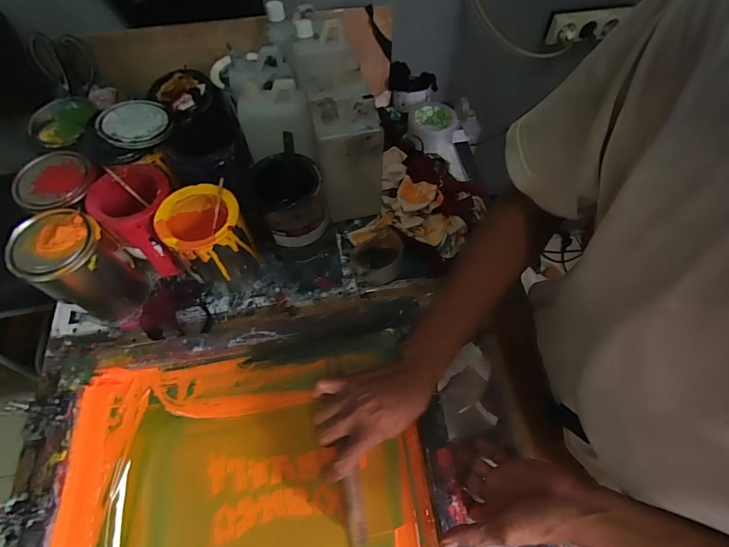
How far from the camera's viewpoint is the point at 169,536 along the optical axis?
45.2 centimetres

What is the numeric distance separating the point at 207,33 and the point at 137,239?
368mm

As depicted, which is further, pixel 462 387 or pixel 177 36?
pixel 177 36

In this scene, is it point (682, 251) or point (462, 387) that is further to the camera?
point (462, 387)

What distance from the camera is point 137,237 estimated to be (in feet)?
1.819

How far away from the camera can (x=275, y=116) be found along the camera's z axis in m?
0.548

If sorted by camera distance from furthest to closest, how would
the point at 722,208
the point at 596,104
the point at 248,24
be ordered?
the point at 248,24 → the point at 596,104 → the point at 722,208

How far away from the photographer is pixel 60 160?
1.868ft

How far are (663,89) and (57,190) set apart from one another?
70.3cm

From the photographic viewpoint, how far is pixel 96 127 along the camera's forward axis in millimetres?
570

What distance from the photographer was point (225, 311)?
2.011 feet

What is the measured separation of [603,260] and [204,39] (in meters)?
0.700

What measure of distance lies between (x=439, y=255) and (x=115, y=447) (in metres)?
0.540

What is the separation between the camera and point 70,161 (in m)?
0.570

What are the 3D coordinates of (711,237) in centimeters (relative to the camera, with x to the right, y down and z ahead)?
(19.5, -2.0, 21.0)

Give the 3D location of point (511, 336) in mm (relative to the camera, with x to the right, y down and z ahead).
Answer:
(228, 98, 584)

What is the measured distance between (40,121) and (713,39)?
2.550 ft

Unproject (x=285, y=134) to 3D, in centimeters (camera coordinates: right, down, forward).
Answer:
(-11.4, -20.0, 56.9)

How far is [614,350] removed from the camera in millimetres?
308

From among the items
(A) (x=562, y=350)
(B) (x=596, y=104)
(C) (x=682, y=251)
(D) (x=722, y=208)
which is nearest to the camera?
(D) (x=722, y=208)

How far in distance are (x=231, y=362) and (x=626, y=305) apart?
47.6 cm

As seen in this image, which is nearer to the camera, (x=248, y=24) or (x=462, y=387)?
(x=462, y=387)

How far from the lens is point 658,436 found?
0.284 meters
